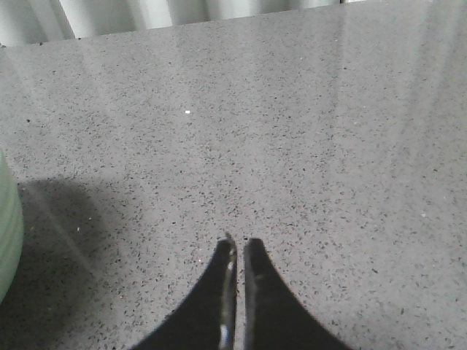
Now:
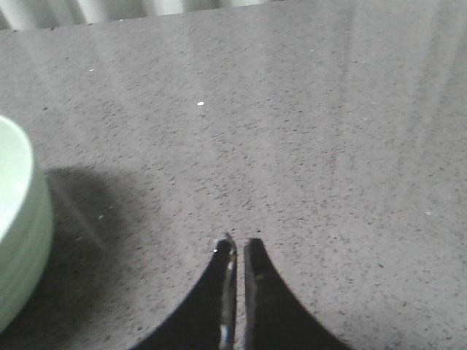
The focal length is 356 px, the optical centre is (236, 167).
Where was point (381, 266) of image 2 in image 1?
[376, 271]
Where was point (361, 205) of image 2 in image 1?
[353, 209]
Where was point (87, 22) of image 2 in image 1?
[76, 36]
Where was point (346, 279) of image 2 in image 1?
[339, 287]
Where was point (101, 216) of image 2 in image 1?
[78, 228]
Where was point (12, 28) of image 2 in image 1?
[1, 44]
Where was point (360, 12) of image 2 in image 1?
[348, 22]
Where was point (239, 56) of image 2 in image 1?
[227, 65]
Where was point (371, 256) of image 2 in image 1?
[364, 261]
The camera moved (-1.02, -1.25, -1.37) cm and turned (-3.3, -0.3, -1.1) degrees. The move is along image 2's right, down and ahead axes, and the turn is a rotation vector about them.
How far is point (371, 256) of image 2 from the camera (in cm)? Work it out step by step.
In image 1: (364, 261)
Lens distortion: small
With the camera's turn undone = (364, 261) rotated by (3.3, 0.3, 1.1) degrees = (363, 242)
Shift in y = 242 - 256 = -14 px
Pixels from centre = 242 - 167 = 75 px
Depth = (focal length · move down - pixels from centre · move ahead) / shift = (356 · (-1.25) - 75 · (-1.37)) / (-14) = (-445 - (-102.75)) / (-14) = -342.25 / (-14) = 24.4 cm
